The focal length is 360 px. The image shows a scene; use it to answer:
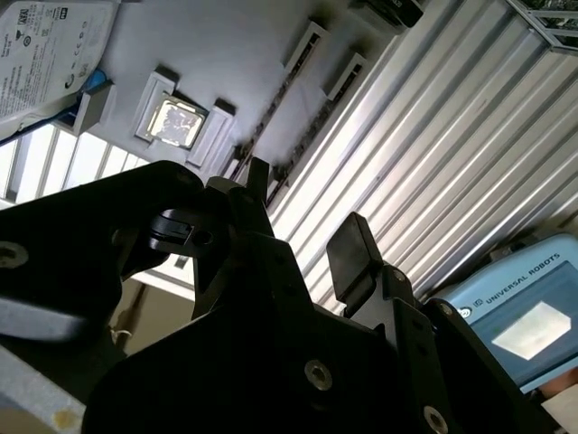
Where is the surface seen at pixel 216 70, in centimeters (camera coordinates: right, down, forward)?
(-5.3, -10.6, 26.0)

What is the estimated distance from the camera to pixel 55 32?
17.7 centimetres

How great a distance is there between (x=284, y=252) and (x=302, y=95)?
0.21 metres

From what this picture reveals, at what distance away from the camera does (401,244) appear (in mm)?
363

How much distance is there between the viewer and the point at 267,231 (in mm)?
102

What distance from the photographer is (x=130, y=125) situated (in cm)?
26.8

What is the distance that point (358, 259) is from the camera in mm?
131

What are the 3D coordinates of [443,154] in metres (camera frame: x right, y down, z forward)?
(0.137, -0.055, 0.313)

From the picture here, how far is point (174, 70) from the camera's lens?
0.26 m

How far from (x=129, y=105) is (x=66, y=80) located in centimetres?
5.9

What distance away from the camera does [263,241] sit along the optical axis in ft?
0.30

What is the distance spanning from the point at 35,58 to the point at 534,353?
53.7 centimetres

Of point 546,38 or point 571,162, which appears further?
point 571,162

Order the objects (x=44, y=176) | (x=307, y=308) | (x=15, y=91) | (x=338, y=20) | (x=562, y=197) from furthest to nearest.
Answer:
(x=562, y=197), (x=44, y=176), (x=338, y=20), (x=15, y=91), (x=307, y=308)

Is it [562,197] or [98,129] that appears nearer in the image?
[98,129]

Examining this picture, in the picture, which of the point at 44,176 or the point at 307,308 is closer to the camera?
the point at 307,308

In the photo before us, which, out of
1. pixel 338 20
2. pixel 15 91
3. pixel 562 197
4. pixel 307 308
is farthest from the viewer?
pixel 562 197

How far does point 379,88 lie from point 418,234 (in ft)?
0.50

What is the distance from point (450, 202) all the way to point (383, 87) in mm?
133

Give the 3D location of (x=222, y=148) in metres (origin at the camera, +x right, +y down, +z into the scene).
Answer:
(-0.053, -0.055, 0.290)

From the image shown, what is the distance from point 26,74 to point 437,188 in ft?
1.03

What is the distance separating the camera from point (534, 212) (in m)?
0.35

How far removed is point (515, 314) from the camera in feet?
1.23
